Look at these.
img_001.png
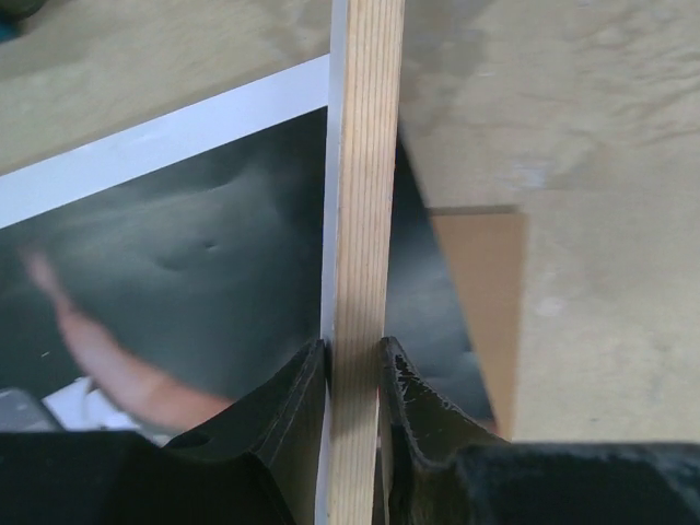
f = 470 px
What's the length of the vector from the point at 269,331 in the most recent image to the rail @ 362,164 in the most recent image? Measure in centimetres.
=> A straight line from the point at 269,331 in the most recent image to the rail @ 362,164 in the most recent image would be 9.8cm long.
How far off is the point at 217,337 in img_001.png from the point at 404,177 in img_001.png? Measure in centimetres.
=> Taking depth into account, the point at 404,177 in img_001.png and the point at 217,337 in img_001.png are 10.0cm apart.
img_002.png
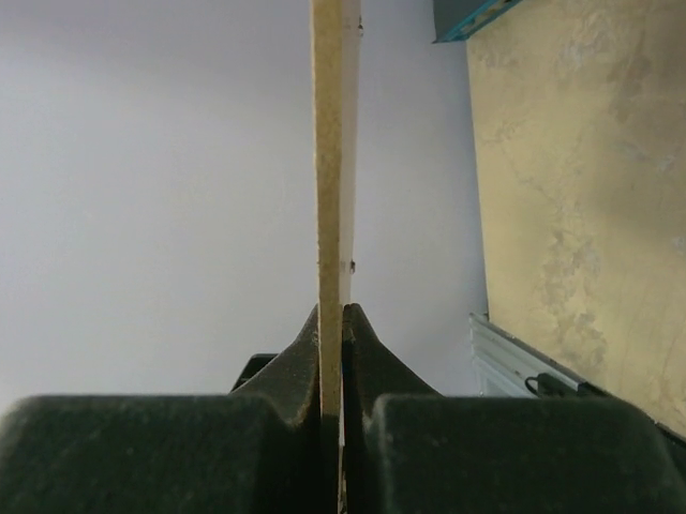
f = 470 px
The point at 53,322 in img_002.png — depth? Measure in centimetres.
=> The point at 53,322 in img_002.png sits 66.2cm from the camera.
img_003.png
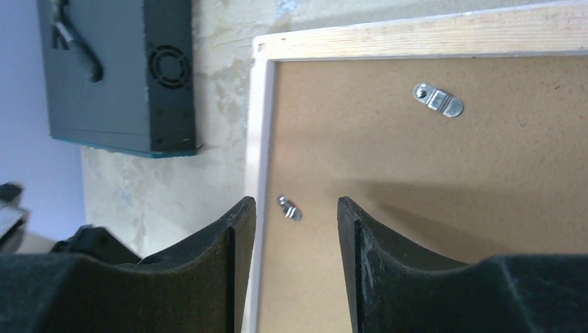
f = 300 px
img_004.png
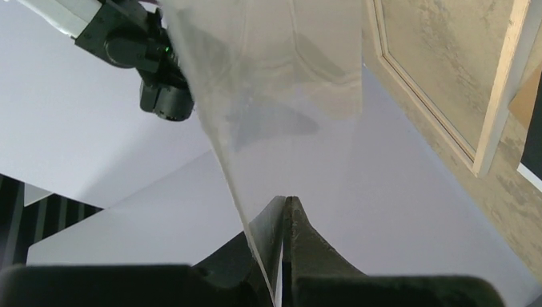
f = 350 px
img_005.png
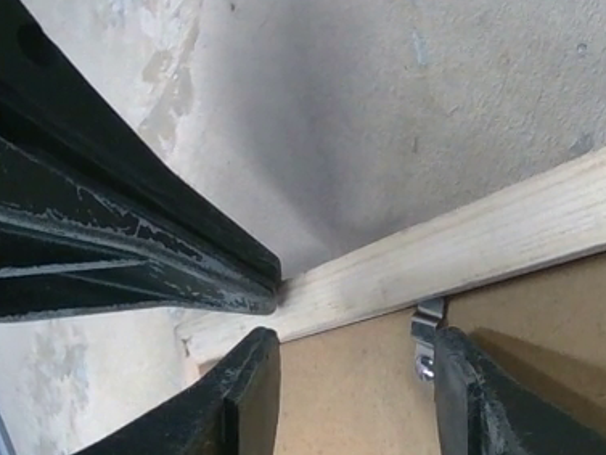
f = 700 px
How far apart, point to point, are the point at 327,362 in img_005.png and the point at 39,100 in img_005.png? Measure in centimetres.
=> The vector from the point at 327,362 in img_005.png to the point at 39,100 in img_005.png has a length of 9.6cm.
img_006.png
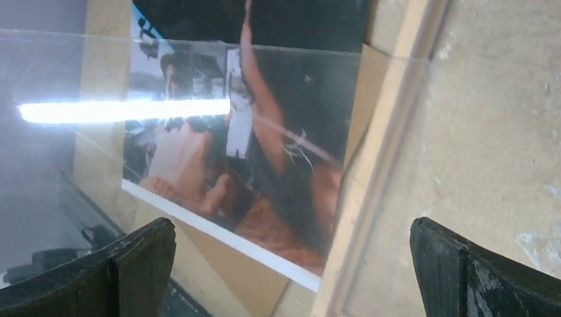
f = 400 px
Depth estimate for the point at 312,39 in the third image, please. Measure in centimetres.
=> The camera is separated from the point at 312,39 in the third image by 17.0cm.
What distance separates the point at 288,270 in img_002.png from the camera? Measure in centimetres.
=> The distance from the camera to the point at 288,270 in img_002.png is 71.9cm.
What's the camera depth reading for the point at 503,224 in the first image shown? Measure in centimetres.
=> The point at 503,224 in the first image shown appears at a camera distance of 19.5cm.
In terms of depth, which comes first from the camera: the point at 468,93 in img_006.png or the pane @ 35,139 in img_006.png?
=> Comparing the point at 468,93 in img_006.png with the pane @ 35,139 in img_006.png, the nearer to the camera is the point at 468,93 in img_006.png.
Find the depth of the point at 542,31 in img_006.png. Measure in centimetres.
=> The picture puts the point at 542,31 in img_006.png at a depth of 24.9cm.
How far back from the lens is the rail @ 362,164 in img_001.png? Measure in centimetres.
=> Relative to the camera, the rail @ 362,164 in img_001.png sits at a depth of 12.5cm.
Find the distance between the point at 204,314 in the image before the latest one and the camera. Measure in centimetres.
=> The range from the camera to the point at 204,314 in the image before the latest one is 22.1cm.
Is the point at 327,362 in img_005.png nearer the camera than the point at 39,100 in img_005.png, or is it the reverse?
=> Comparing the point at 327,362 in img_005.png and the point at 39,100 in img_005.png, the smaller distance from the camera belongs to the point at 39,100 in img_005.png.
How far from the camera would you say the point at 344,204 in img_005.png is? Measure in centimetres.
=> The depth at the point at 344,204 in img_005.png is 19.6cm.
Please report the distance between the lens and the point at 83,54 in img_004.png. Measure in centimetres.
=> The point at 83,54 in img_004.png has a depth from the camera of 73.2cm.
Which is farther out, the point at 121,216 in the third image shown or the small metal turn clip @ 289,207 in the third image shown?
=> Of the point at 121,216 in the third image shown and the small metal turn clip @ 289,207 in the third image shown, the camera is farther from the point at 121,216 in the third image shown.
